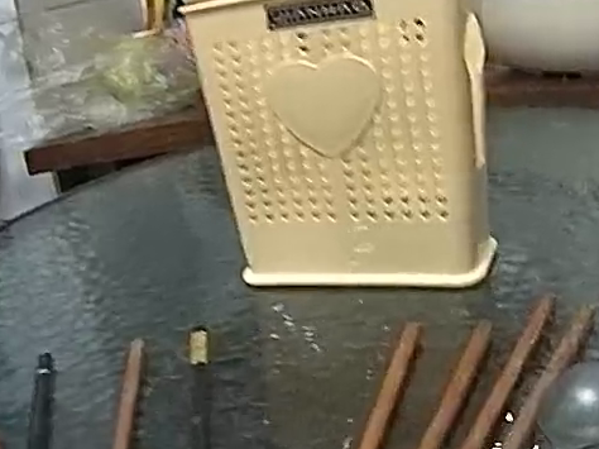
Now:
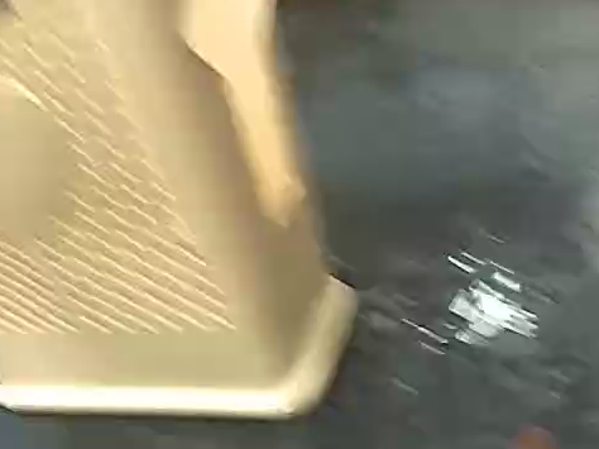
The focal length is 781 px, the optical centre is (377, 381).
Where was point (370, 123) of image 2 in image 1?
[492, 177]
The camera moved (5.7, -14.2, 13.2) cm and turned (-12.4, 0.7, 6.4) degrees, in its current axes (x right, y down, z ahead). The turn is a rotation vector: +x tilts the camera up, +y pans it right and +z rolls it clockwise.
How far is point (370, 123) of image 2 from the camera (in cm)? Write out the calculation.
Same point in image 1: (492, 177)
Lens distortion: too large to triangulate
Depth ~ 37.3 cm
